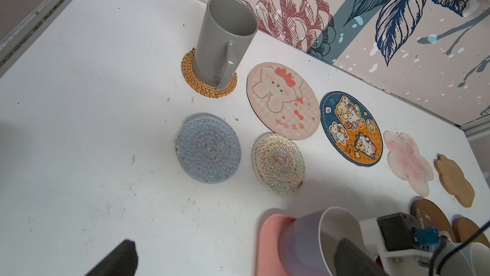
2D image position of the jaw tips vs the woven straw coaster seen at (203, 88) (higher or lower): Lower
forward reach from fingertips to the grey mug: 0.272 m
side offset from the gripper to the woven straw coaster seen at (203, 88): Left: 0.055 m
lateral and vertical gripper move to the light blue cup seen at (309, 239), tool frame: Right: 0.089 m; down: 0.136 m
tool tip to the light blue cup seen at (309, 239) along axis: 0.105 m
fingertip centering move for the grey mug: Left: 0.031 m; up: 0.038 m
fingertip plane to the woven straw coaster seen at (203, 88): 0.304 m
